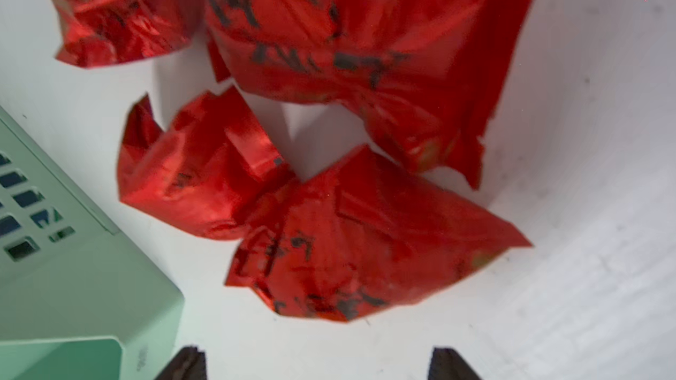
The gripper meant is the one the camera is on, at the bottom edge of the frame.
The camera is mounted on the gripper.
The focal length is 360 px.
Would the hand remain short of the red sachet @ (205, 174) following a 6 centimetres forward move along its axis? nope
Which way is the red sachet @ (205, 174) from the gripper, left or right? left
